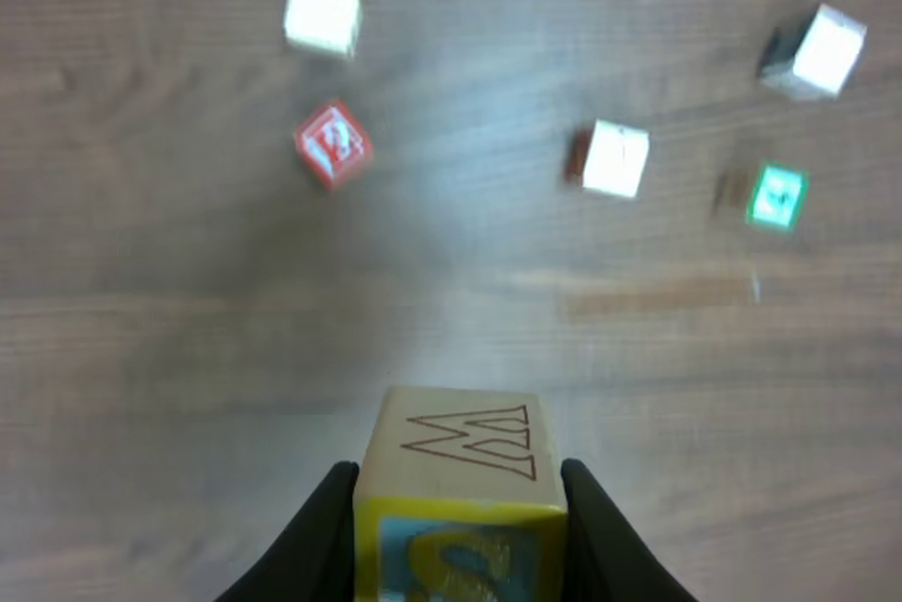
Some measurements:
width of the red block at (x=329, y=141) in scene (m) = 0.033
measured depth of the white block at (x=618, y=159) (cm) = 28.4
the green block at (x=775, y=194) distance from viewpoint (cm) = 29.4
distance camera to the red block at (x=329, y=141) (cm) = 27.0
